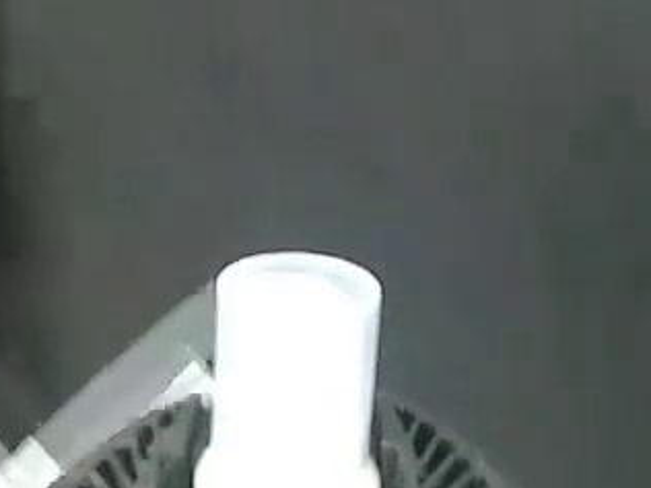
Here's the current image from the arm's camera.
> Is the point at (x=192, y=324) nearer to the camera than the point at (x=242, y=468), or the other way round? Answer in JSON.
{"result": "point at (x=242, y=468)"}
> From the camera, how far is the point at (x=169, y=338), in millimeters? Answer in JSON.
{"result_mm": 280}
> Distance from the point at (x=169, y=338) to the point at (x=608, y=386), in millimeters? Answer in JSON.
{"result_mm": 142}
